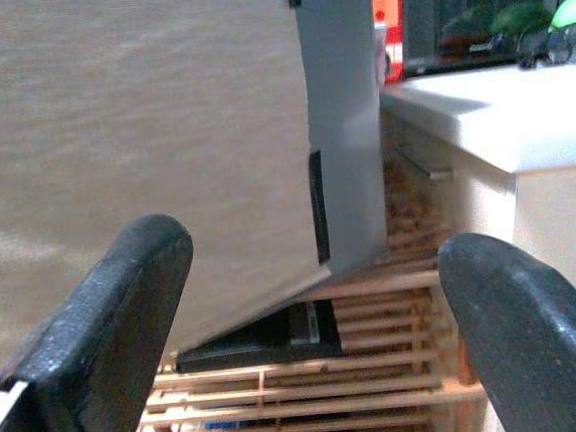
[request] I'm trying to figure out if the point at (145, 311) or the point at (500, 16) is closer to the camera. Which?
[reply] the point at (145, 311)
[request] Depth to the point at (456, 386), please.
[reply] 0.555 m
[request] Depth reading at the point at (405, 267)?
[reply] 0.475 m
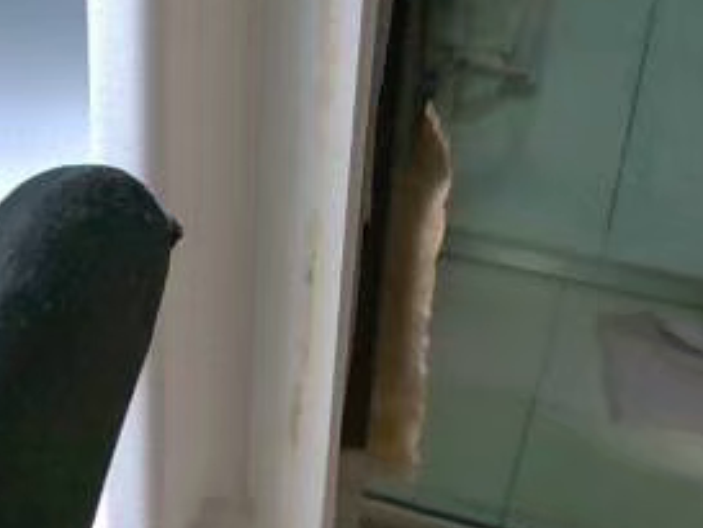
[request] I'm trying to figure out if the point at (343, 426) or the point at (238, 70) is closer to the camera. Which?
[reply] the point at (238, 70)
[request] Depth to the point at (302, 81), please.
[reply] 0.263 m
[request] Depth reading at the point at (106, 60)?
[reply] 0.197 m
